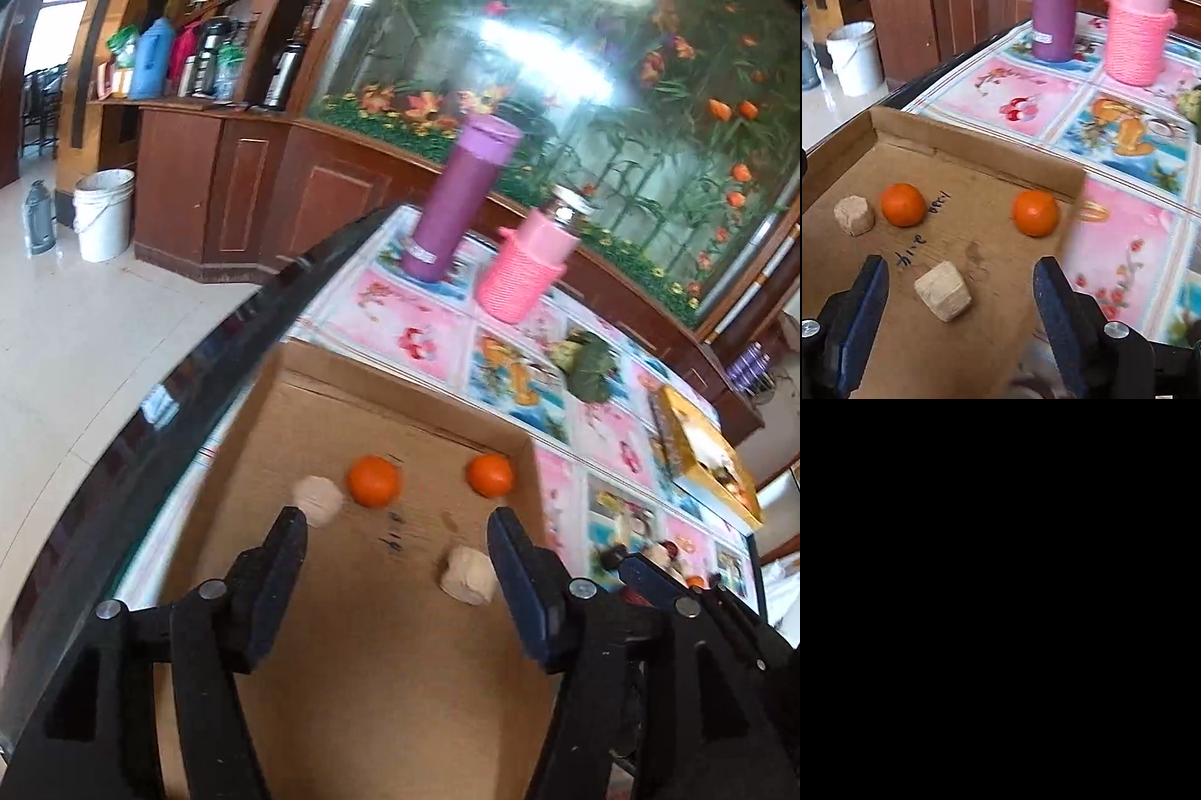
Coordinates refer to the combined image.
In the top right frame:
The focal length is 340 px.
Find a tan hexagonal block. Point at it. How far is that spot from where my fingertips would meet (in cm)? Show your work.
Where the fingertips would meet: at (962, 267), depth: about 12.9 cm
Tan hexagonal block: at (854, 214), depth: about 23.7 cm
Ahead = object depth - fingertip depth = 23.7 - 12.9 = 10.8 cm
Right of the fingertips: about -7.7 cm
Down from the fingertips: about -0.7 cm
Total distance = sqrt(ahead^2 + right^2 + down^2) = sqrt(10.8^2 + (-7.7)^2 + (-0.7)^2) = 13.3 cm
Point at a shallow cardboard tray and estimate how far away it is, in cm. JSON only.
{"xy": [981, 158], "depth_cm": 27.1}
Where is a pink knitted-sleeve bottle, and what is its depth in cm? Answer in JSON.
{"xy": [1138, 26], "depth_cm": 32.0}
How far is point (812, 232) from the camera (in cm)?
24.7
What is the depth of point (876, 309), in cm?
9.5
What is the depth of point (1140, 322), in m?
0.178
